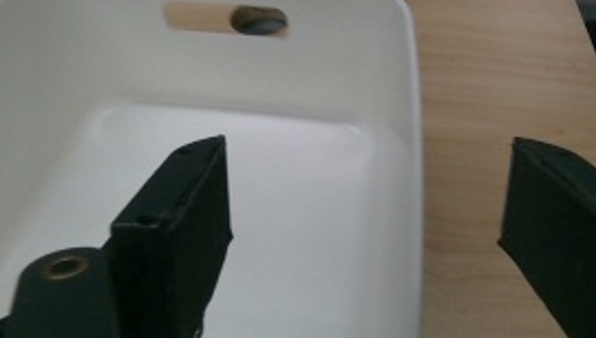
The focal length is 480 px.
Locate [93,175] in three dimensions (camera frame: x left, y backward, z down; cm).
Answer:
(11.7, -28.3, 0.3)

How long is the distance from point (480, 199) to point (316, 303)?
0.348ft

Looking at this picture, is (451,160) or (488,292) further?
(451,160)

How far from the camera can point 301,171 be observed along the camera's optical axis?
27.7 centimetres

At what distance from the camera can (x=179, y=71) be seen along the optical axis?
0.966 ft

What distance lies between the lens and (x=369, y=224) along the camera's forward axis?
0.254 meters

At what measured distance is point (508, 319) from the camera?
8.63 inches

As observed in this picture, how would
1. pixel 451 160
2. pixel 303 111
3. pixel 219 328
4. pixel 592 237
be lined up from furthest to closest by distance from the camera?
1. pixel 303 111
2. pixel 451 160
3. pixel 219 328
4. pixel 592 237

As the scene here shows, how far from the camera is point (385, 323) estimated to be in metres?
0.219

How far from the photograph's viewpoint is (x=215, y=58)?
282mm

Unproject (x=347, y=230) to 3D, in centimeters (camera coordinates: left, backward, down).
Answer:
(-2.6, -25.3, 3.2)

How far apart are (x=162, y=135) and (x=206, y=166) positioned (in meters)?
0.224

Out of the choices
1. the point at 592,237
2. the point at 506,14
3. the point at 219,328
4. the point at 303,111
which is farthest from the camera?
the point at 506,14

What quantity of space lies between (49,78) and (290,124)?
5.39 inches

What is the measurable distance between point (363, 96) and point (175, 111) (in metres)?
0.122

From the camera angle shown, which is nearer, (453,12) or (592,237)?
(592,237)

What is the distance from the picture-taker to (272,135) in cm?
29.5

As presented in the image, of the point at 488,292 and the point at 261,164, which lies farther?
the point at 261,164

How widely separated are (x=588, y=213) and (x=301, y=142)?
0.226 meters

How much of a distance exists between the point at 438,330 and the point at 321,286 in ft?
0.188

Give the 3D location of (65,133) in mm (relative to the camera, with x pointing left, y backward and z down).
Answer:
(138, -291, -21)

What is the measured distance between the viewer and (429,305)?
226mm

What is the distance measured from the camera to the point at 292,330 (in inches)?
8.79
